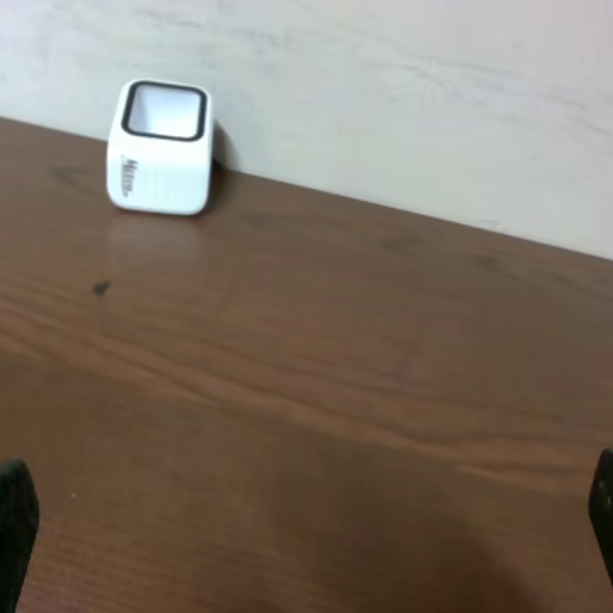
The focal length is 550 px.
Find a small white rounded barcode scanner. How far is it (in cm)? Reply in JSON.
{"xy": [162, 125], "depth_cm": 49.4}
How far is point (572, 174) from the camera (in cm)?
53.4
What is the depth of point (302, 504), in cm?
27.1
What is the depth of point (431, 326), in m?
0.416
